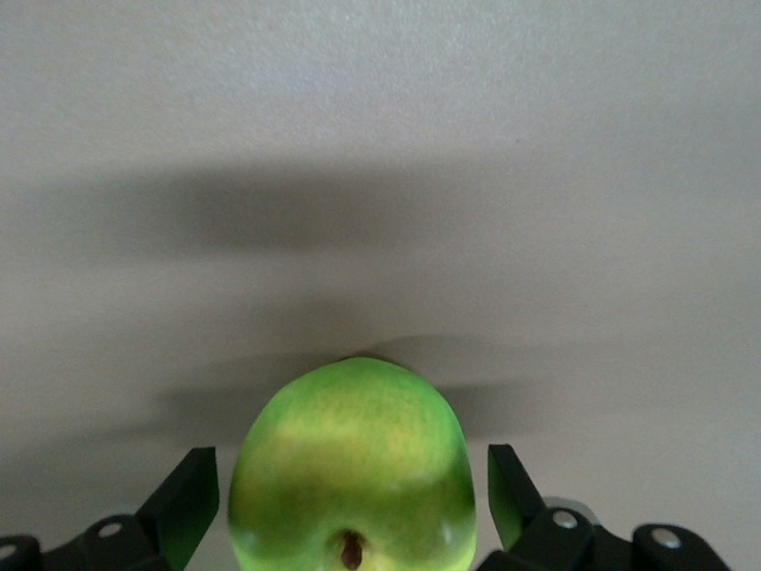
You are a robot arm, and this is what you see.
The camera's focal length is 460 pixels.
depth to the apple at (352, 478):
129 millimeters
